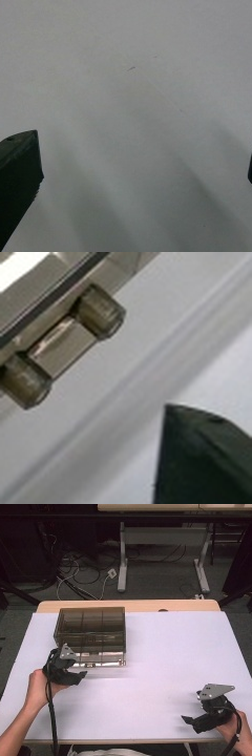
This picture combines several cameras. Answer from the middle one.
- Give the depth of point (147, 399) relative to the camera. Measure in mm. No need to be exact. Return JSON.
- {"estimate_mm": 181}
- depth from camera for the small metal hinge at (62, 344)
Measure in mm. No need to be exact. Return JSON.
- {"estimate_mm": 132}
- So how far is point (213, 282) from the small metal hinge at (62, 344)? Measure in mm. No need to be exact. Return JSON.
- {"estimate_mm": 88}
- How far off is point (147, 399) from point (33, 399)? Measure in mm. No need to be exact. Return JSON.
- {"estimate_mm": 63}
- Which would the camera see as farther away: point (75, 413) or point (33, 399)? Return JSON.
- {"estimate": "point (75, 413)"}
